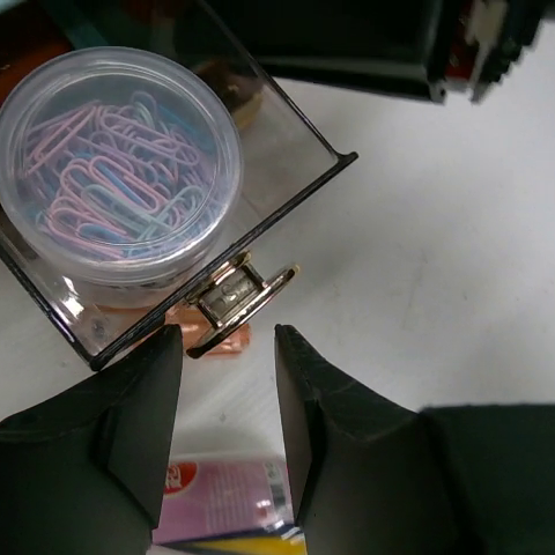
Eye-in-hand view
[request] what's the side-to-side gap from the fingers to the pink packet at pixel column 216, row 503
Use inches.
[reply] Left 0.2 inches
